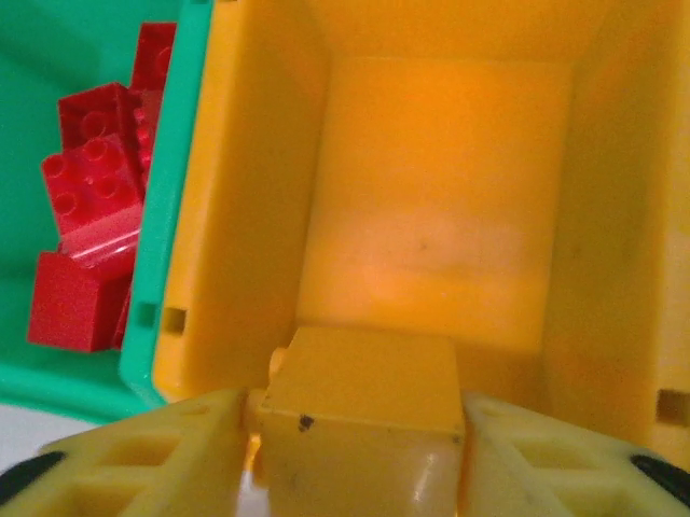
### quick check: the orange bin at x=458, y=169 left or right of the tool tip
right

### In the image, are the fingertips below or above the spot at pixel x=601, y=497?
above

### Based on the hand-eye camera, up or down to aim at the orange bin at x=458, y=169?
up

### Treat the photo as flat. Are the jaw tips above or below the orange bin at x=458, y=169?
below

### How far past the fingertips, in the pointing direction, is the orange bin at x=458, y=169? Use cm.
approx. 9.9 centimeters

